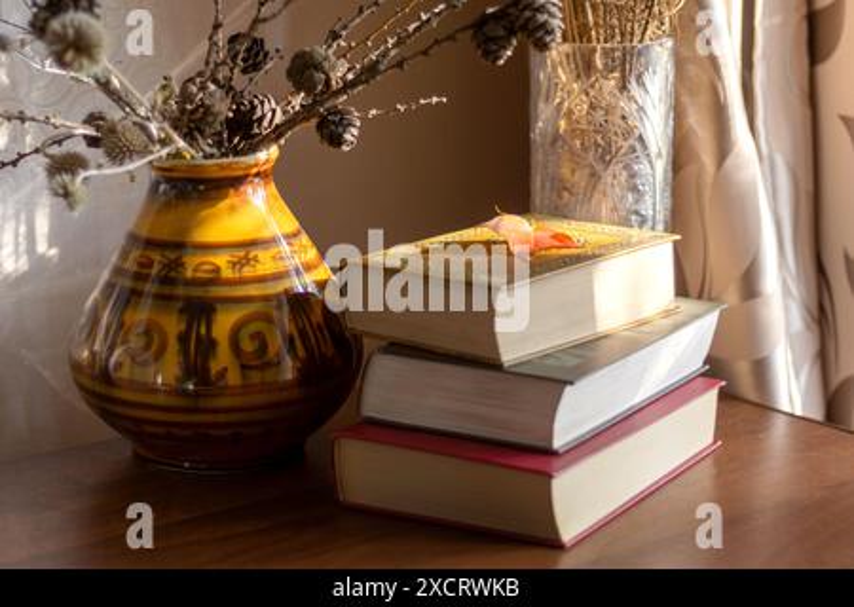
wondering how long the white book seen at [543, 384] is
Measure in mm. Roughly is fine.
194
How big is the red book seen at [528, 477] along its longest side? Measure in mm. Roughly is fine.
211
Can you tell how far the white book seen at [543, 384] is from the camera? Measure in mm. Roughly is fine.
1160
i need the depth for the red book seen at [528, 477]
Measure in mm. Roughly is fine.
1150
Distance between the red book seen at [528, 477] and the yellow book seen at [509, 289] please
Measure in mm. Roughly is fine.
103
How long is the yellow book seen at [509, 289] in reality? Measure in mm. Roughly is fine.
185
